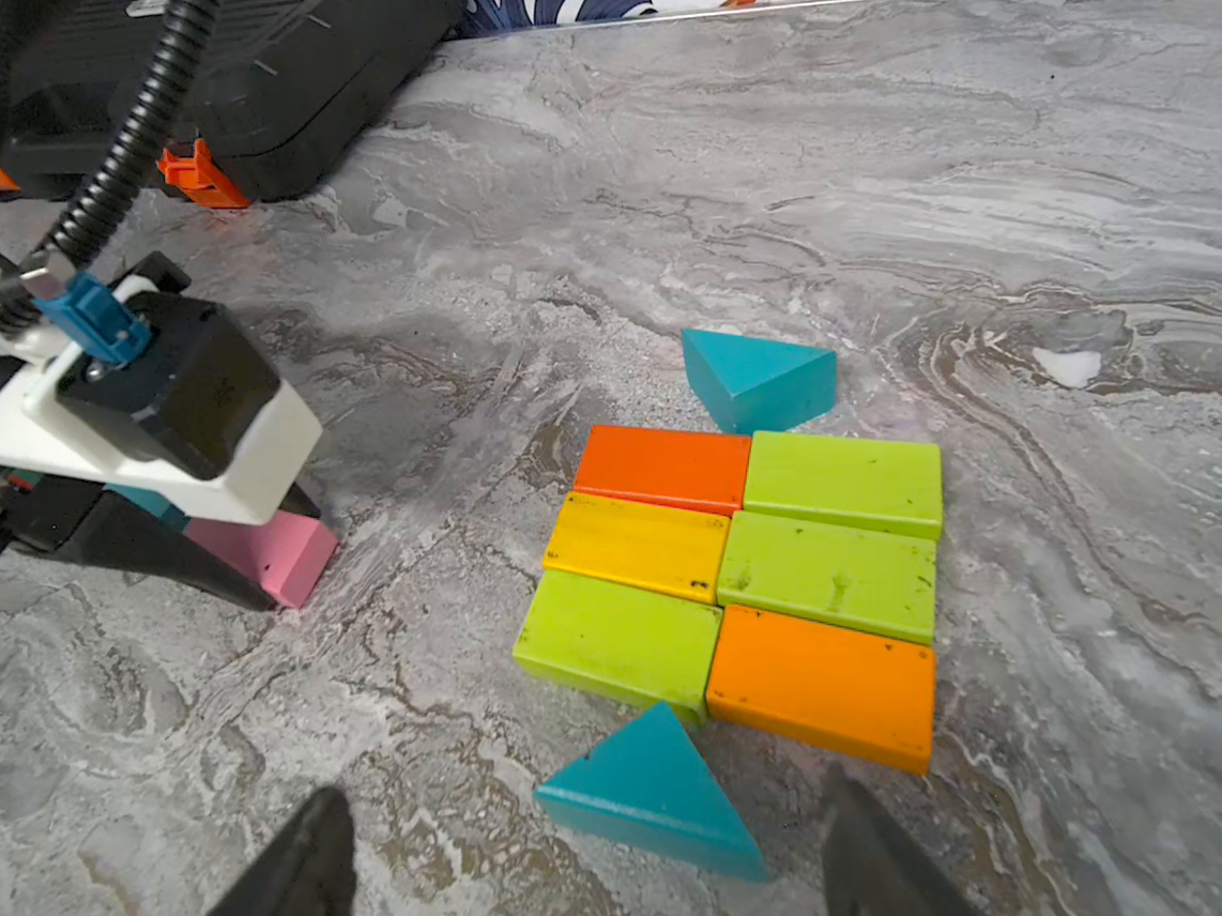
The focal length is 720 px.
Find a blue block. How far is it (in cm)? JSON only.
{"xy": [763, 383], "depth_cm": 25.3}
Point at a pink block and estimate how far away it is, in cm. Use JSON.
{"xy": [285, 548], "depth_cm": 27.2}
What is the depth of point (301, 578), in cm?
26.9
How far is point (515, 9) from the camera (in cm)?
63.0
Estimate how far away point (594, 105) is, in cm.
47.8
